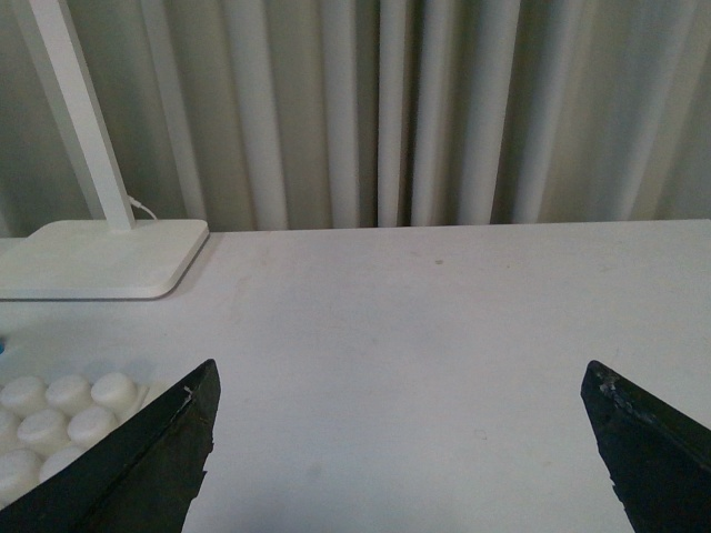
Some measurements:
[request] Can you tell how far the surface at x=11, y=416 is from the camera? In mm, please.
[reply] 286
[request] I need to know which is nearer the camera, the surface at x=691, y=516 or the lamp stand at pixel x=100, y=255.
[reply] surface at x=691, y=516
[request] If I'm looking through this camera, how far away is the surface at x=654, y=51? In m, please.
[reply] 0.506
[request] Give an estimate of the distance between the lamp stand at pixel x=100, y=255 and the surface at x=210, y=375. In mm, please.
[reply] 467
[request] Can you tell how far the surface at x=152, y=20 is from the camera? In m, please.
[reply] 0.474
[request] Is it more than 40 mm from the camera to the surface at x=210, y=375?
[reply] yes
